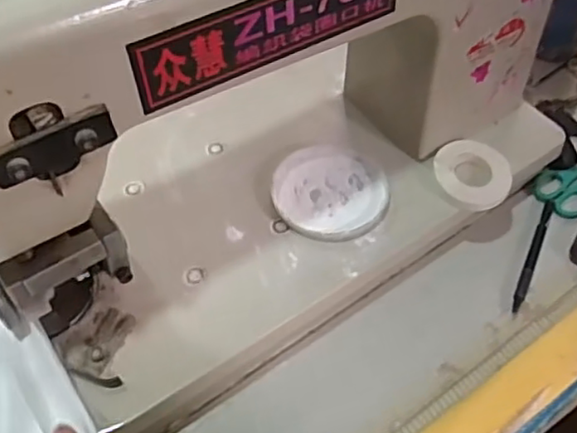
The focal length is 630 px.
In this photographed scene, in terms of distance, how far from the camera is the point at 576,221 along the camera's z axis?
547 mm

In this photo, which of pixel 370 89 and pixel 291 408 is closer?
pixel 291 408

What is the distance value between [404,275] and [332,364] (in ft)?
0.32

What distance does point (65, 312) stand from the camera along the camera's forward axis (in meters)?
0.46

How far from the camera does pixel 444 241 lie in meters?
0.54

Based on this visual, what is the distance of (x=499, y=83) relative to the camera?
51.8 cm

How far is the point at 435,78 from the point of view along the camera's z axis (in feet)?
1.50

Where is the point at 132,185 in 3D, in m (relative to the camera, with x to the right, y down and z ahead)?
(-0.126, -0.025, 0.520)

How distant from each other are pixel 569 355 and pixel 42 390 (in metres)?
0.38

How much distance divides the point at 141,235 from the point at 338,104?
0.698 ft

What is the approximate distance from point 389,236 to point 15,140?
28.0 centimetres

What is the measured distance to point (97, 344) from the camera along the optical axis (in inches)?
17.25

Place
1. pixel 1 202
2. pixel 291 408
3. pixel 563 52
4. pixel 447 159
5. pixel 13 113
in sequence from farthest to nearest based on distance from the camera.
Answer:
pixel 563 52, pixel 447 159, pixel 291 408, pixel 1 202, pixel 13 113

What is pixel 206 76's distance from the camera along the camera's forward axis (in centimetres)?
33.4

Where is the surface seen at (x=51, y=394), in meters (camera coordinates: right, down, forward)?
(-0.149, 0.112, 0.415)

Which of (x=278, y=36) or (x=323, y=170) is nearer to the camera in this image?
(x=278, y=36)

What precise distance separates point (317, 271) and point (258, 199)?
0.268 ft

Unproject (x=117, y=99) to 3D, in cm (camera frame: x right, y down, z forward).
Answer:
(-8.3, -5.7, 31.4)

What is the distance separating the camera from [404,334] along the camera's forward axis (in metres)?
0.50

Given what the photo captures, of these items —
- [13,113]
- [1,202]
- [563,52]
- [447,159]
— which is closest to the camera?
[13,113]

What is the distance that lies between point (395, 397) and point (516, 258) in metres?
0.17

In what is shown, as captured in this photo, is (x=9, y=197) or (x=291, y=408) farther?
(x=291, y=408)

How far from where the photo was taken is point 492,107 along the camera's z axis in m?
0.54
